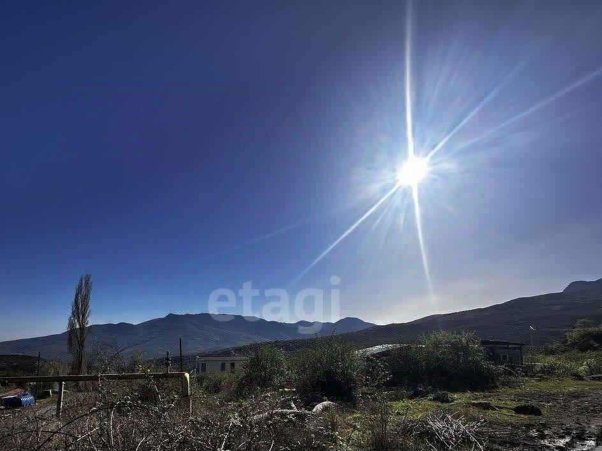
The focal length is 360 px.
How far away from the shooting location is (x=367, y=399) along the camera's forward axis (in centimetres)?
758

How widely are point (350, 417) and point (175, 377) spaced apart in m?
5.57

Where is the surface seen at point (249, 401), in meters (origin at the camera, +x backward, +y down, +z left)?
(-3.40, 1.70, 0.51)

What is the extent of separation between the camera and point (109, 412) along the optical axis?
9.11 ft

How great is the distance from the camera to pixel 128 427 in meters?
2.56

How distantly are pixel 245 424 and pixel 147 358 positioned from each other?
11885 mm

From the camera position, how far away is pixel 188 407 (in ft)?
12.0

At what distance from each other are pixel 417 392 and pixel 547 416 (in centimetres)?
803

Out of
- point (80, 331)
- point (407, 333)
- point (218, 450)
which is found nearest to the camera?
point (218, 450)

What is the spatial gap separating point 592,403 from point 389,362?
11.3 metres

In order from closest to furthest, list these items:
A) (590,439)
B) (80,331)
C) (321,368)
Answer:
1. (590,439)
2. (321,368)
3. (80,331)

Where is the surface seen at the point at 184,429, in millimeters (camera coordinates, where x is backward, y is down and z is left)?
(-2321, 1362, 787)

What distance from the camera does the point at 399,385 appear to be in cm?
1998

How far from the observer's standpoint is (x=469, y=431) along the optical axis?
7.03m

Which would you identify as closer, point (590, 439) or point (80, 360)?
point (590, 439)

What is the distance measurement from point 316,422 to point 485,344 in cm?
3083

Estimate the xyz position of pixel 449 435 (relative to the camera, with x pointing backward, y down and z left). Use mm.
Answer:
(-6884, 3938, -2733)

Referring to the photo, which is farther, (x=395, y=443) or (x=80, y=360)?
(x=80, y=360)

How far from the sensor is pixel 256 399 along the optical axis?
12.0 ft

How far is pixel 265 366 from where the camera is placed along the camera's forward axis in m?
17.6

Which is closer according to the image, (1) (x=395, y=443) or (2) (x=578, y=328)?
(1) (x=395, y=443)

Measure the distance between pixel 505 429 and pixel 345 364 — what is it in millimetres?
8733

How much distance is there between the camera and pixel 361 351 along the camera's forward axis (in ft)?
65.4
